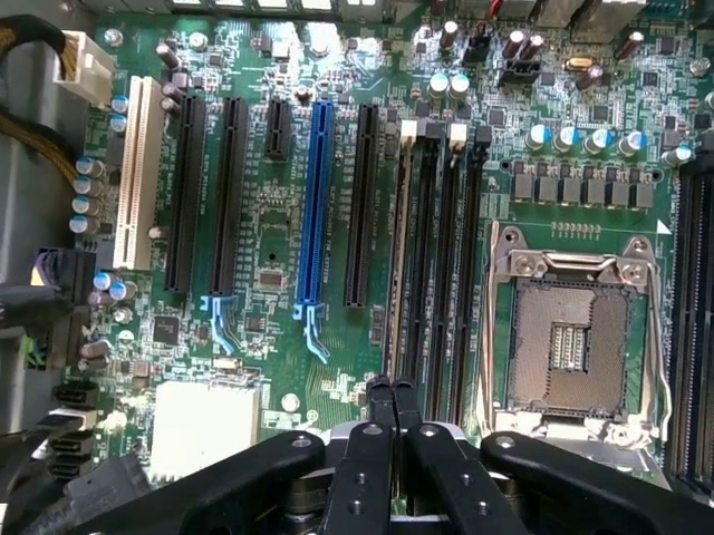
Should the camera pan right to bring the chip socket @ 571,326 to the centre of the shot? Yes.
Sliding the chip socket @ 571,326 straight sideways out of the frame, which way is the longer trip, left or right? Left.
